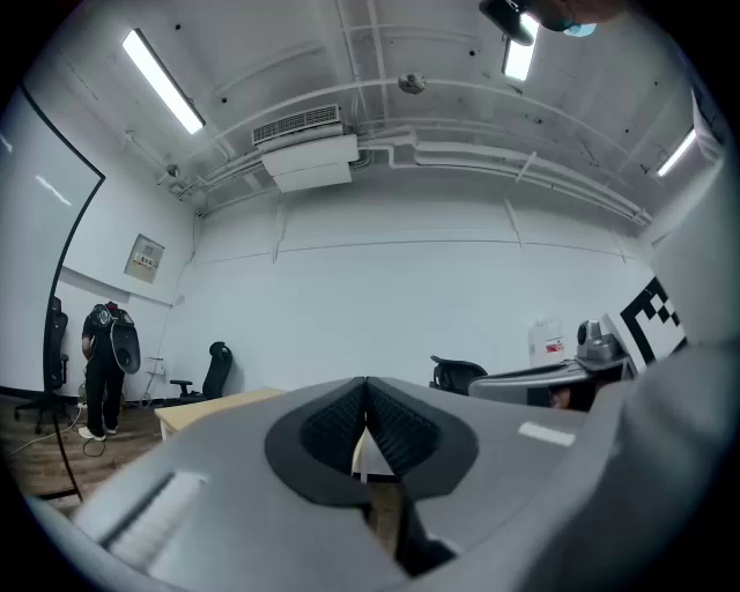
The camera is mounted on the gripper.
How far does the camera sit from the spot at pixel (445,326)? It's roughly 1.447 m from the lens.
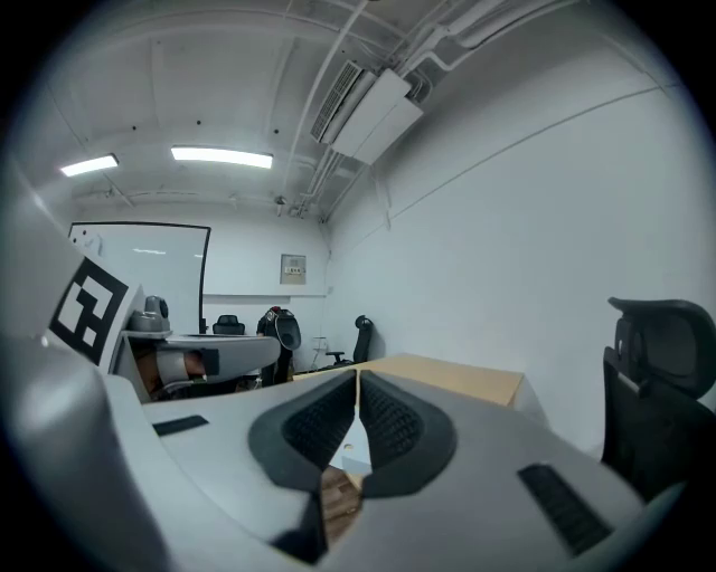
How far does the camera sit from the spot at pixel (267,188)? It's roughly 2.513 m from the lens.
